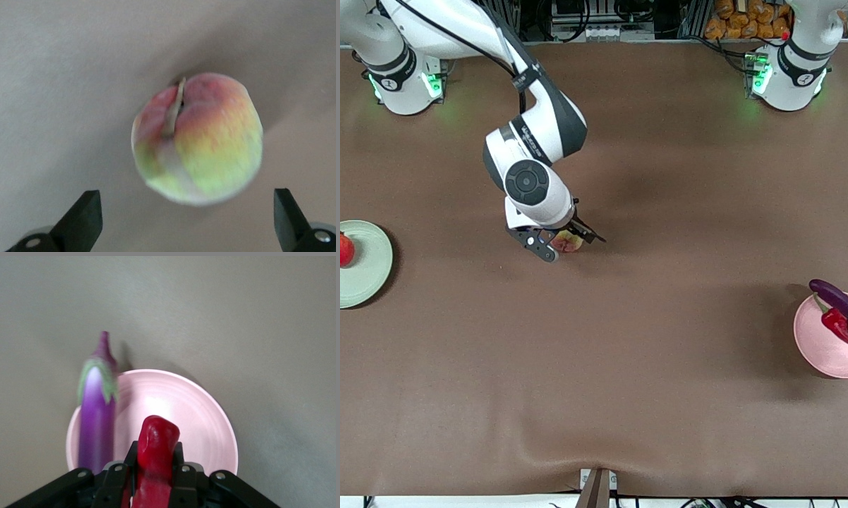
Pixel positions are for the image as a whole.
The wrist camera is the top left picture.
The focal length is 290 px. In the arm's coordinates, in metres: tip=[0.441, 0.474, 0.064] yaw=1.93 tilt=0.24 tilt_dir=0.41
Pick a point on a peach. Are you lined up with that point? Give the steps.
Peach: pixel (197, 139)
Where the gripper would land: (188, 194)
Gap right in the picture ≈ 0.006 m
Gap up in the picture ≈ 0.037 m
Picture right, in the arm's axes = (cos(yaw), sin(yaw)) = (cos(1.93), sin(1.93)) = (-0.352, 0.936)
Picture up, in the arm's axes = (-sin(yaw), cos(yaw)) = (-0.936, -0.352)
Move = gap right × picture right + gap up × picture up = 0.006 × (-0.352, 0.936) + 0.037 × (-0.936, -0.352) = (-0.037, -0.007) m
New position = tip + move = (0.441, 0.474) + (-0.037, -0.007) = (0.404, 0.467) m
Length of the move = √((-0.037)² + (-0.007)²) = 0.038 m
Lined up (within 0.02 m)? 0.038 ≥ 0.02, so no
